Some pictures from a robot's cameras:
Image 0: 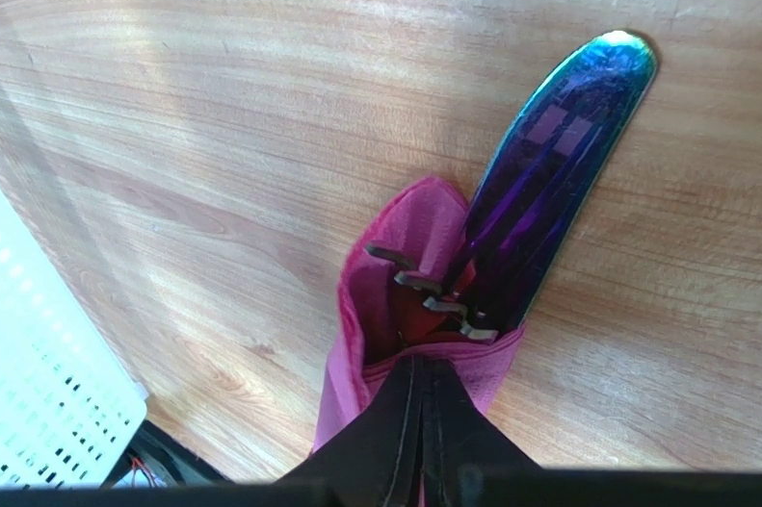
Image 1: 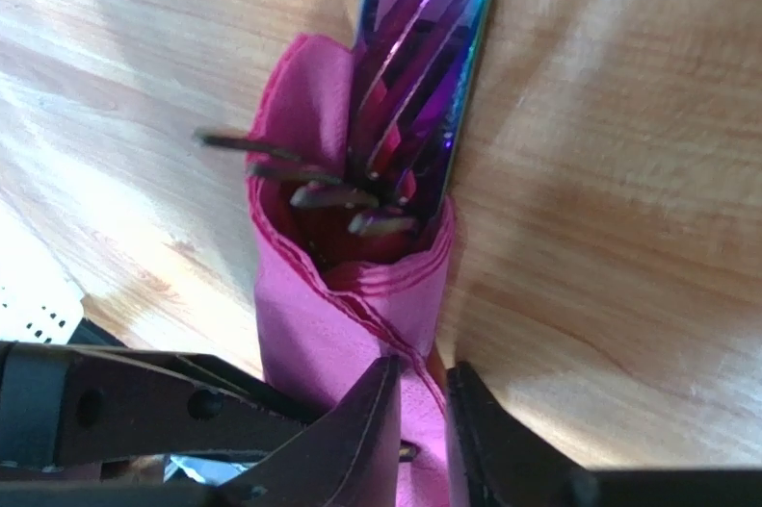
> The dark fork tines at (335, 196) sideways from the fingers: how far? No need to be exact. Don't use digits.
fifteen millimetres left
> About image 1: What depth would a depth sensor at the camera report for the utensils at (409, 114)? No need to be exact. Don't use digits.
ninety-three millimetres
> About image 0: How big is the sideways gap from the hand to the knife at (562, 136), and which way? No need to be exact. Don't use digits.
twenty-one millimetres right
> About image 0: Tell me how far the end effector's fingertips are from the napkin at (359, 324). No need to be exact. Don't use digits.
twenty millimetres
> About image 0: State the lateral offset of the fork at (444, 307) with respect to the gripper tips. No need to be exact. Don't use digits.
five millimetres right
